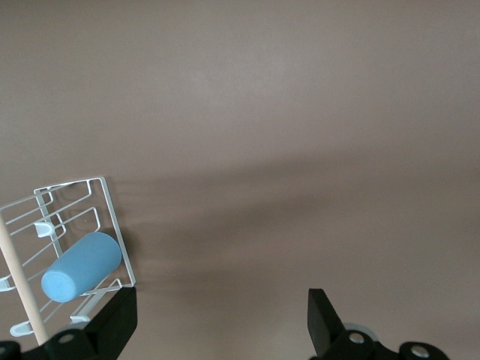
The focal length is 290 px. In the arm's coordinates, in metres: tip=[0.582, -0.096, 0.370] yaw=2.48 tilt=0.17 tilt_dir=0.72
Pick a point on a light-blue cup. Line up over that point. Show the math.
Light-blue cup: at (94, 256)
Going straight down, the gripper lands at: (242, 165)
Gap right in the picture ≈ -0.237 m
Gap up in the picture ≈ -0.124 m
Picture right, in the arm's axes = (cos(yaw), sin(yaw)) = (cos(2.48), sin(2.48)) = (-0.789, 0.614)
Picture up, in the arm's axes = (-sin(yaw), cos(yaw)) = (-0.614, -0.789)
Move = gap right × picture right + gap up × picture up = -0.237 × (-0.789, 0.614) + (-0.124) × (-0.614, -0.789) = (0.263, -0.048) m
Target = tip + move = (0.582, -0.096) + (0.263, -0.048) = (0.845, -0.144) m
Distance to move = √(0.263² + (-0.048)²) = 0.267 m
Lined up already (within 0.02 m)? 0.267 ≥ 0.02, so no
